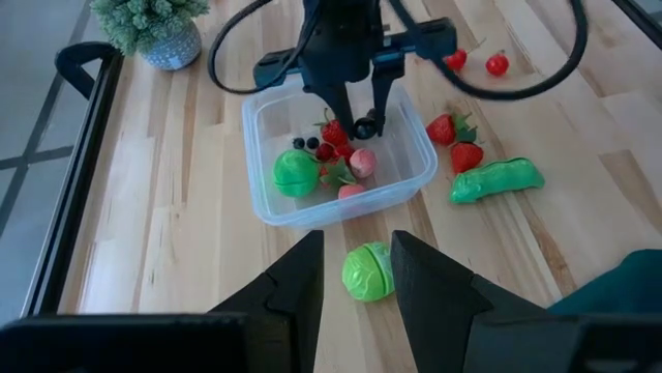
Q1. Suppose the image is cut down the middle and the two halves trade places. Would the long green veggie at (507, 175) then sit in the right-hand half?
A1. no

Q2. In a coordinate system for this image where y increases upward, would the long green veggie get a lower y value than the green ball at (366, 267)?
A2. no

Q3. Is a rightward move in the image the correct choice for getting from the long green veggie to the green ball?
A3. no

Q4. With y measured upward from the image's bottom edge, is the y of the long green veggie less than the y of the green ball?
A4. no

